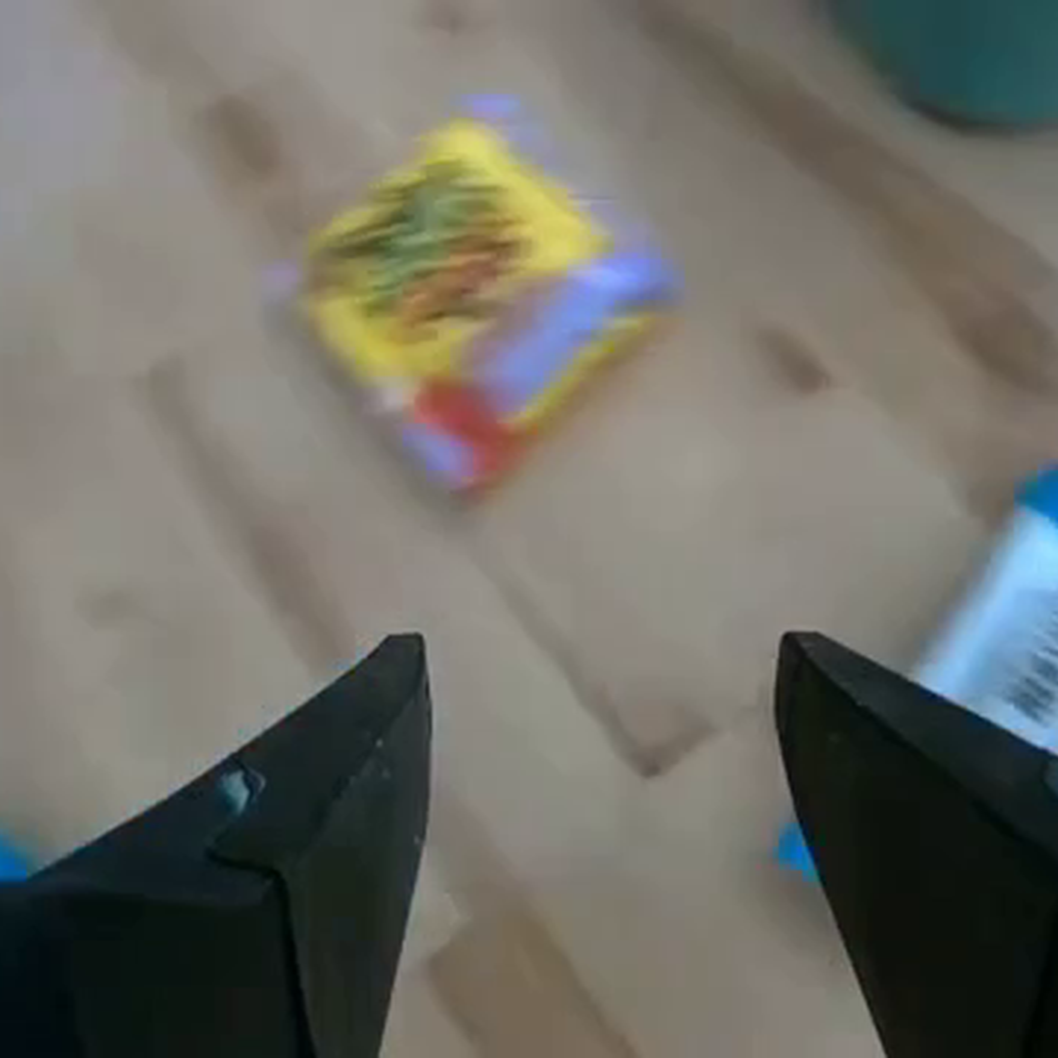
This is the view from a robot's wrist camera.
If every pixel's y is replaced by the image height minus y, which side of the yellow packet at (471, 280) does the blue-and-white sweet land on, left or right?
Right.
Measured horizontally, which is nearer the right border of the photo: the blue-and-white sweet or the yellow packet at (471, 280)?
The blue-and-white sweet.
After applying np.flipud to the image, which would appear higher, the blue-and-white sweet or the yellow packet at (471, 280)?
The blue-and-white sweet.
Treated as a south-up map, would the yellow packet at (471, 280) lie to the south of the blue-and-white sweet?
Yes.
